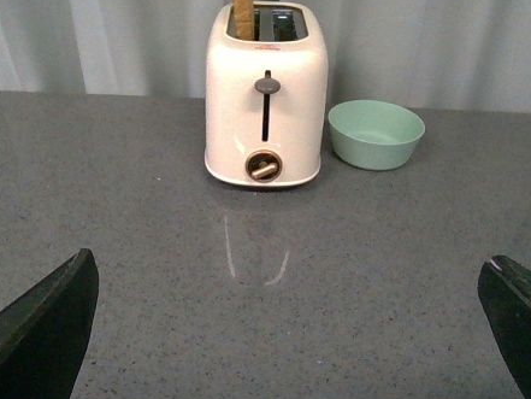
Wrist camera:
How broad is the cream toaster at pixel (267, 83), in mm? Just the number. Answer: 123
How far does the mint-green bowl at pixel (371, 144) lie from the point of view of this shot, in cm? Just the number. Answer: 56.0
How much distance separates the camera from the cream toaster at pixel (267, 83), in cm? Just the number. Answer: 45.6
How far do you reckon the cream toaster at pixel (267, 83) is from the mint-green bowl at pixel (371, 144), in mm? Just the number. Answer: 171
